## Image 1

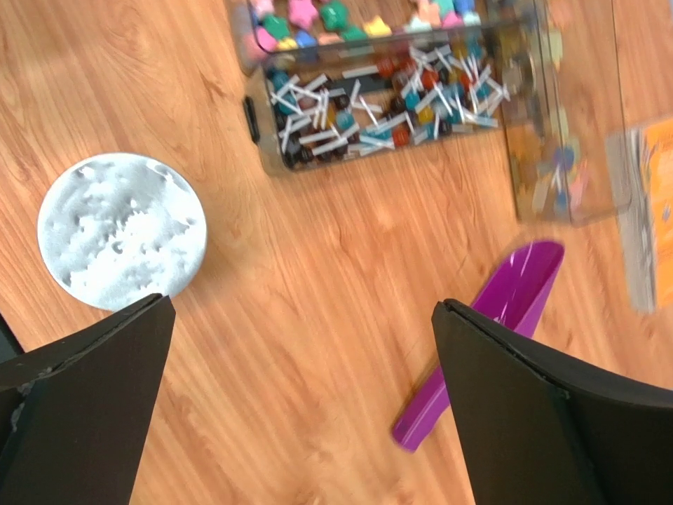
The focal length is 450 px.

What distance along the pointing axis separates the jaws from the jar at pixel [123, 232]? around 74 mm
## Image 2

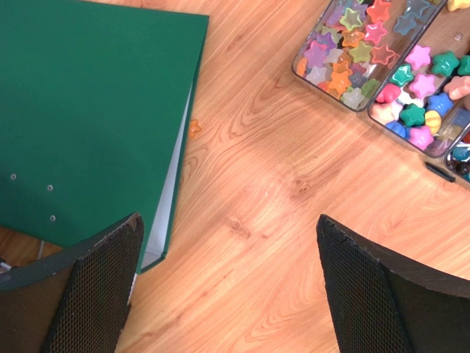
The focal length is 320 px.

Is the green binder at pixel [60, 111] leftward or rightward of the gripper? left
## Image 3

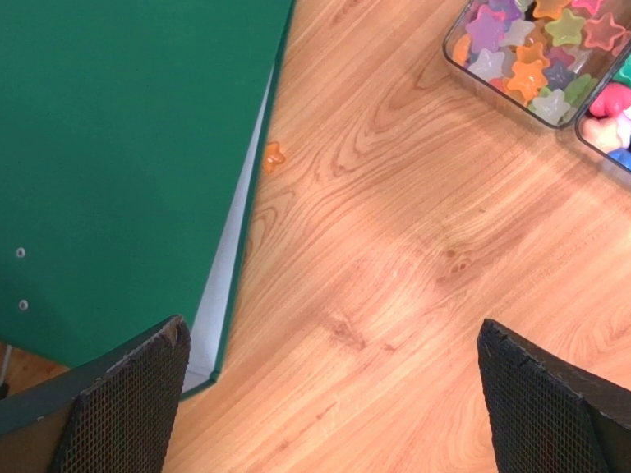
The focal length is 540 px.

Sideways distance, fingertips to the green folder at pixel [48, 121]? 193 mm left
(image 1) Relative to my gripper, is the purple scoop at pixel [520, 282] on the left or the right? right
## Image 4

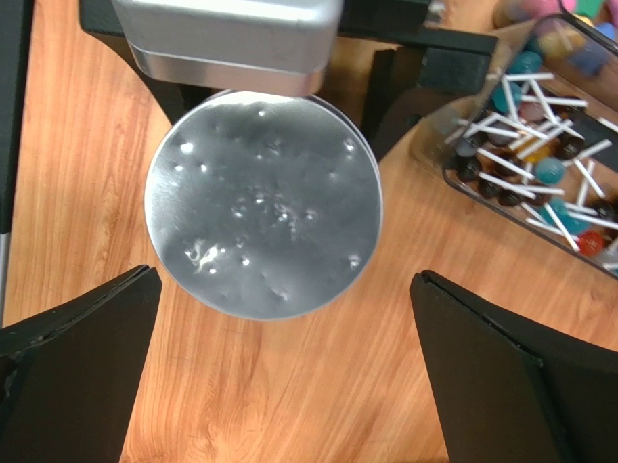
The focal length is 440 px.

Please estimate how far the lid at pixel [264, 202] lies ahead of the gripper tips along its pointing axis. around 23 mm
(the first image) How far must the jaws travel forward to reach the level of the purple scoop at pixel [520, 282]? around 166 mm
